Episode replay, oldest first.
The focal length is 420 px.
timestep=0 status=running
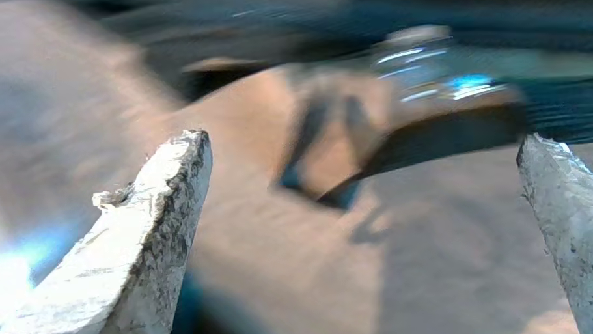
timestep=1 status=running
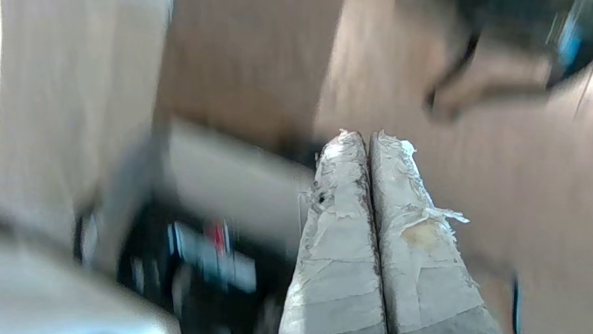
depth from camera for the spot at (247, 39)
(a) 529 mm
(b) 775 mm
b
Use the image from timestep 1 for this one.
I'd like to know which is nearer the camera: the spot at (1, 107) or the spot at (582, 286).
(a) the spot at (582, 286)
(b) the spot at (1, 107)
a
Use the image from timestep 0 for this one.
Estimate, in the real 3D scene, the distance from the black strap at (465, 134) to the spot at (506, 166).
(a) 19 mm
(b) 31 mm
b
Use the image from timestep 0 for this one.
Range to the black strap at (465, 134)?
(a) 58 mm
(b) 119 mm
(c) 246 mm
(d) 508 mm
c
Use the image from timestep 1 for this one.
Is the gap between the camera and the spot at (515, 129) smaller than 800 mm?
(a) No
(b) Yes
b
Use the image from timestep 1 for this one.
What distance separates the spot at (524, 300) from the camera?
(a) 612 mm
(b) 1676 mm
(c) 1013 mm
a
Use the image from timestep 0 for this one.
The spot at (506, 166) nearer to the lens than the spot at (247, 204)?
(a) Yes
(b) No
a
